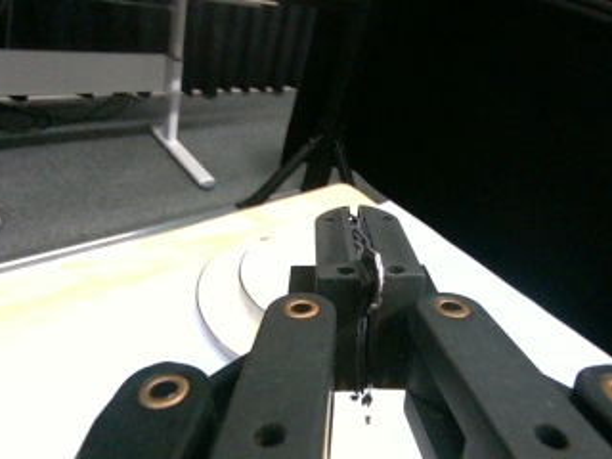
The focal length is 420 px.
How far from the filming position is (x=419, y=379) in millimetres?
78

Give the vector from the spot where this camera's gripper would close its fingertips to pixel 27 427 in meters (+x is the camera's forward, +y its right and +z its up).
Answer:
(0.190, -0.214, -0.136)

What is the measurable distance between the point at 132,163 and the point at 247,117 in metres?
0.854

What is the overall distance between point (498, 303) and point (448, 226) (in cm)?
79.6

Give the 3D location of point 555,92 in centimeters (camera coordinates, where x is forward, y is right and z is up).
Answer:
(103.2, 63.2, 34.6)

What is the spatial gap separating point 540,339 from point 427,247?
0.192 meters

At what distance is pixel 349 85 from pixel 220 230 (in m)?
1.042

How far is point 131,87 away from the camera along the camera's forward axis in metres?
1.672

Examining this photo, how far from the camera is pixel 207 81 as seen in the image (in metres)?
2.446

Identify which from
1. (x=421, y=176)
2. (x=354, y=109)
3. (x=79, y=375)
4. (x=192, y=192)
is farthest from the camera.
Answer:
(x=192, y=192)

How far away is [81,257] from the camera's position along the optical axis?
470 millimetres

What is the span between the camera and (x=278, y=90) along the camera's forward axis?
113.36 inches

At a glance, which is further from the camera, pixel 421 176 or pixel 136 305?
pixel 421 176

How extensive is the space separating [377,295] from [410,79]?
4.635ft

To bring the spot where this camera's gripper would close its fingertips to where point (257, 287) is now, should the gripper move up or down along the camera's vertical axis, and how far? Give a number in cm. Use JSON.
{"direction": "down", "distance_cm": 4.6}

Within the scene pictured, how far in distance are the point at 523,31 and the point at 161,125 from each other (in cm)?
162.3

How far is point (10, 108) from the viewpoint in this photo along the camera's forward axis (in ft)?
5.759

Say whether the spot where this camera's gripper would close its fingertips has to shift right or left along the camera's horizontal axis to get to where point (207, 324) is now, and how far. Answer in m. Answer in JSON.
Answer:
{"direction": "left", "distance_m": 0.101}

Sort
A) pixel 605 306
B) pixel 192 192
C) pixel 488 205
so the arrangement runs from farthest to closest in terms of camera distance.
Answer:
pixel 192 192
pixel 488 205
pixel 605 306

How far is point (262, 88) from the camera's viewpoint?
2.749m

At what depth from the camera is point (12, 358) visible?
0.339 m

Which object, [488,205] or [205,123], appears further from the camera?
[205,123]

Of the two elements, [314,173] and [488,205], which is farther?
[314,173]

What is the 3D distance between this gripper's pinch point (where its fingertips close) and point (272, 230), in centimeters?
48.7

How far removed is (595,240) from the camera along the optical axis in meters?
0.986

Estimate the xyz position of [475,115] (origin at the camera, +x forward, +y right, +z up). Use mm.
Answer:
(1207, 498, 334)

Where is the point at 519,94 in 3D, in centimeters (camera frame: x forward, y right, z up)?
(110.5, 57.7, 36.4)
